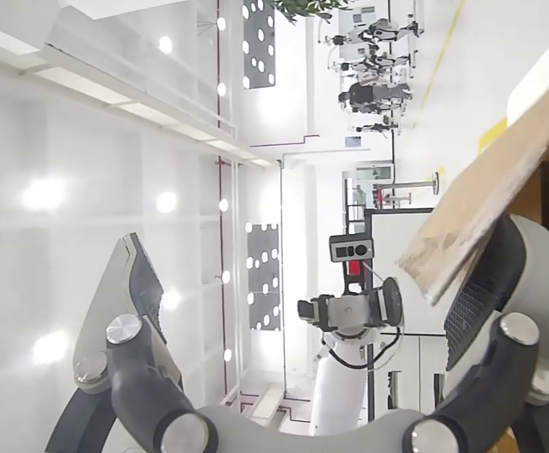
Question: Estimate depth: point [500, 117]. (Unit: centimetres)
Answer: 192 cm from the camera.

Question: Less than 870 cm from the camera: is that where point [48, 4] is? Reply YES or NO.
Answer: YES

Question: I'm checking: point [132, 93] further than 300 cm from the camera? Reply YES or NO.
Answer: YES

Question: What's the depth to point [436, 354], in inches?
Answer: About 35 in.

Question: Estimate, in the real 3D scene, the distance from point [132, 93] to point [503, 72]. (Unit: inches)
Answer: I get 213 in.

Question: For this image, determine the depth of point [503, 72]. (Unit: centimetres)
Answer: Maybe 183 cm.

